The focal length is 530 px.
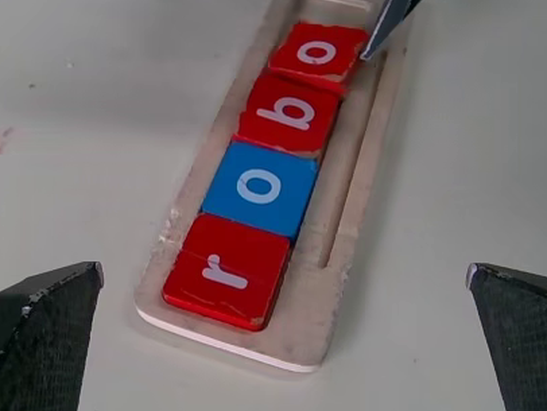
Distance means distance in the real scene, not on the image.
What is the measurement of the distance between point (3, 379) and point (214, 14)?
200 millimetres

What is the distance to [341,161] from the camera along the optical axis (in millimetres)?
186

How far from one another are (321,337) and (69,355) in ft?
0.276

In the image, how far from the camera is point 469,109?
0.211 metres

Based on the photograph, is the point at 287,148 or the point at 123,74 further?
the point at 123,74

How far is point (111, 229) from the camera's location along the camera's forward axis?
17.0cm

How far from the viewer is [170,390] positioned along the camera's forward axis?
0.473ft

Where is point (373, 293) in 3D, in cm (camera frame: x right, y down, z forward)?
(3.1, 2.7, 16.6)

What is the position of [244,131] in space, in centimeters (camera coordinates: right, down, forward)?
(-1.0, -2.5, 18.2)

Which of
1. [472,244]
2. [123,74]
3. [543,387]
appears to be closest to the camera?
[543,387]

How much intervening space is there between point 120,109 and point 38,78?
0.123ft

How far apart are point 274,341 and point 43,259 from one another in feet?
0.253

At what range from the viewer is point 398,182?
0.623 ft

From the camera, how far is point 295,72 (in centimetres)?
20.0

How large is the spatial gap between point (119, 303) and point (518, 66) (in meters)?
0.183

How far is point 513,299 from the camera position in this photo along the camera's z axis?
8.8 cm

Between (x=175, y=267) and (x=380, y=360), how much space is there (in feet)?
0.214

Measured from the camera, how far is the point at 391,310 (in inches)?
6.41

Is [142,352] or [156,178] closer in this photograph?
[142,352]

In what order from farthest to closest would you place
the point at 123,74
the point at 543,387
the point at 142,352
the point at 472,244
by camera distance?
the point at 123,74 > the point at 472,244 > the point at 142,352 > the point at 543,387

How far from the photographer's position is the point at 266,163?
176 millimetres

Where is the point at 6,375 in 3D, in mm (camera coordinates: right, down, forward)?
(-32, 21, 61)
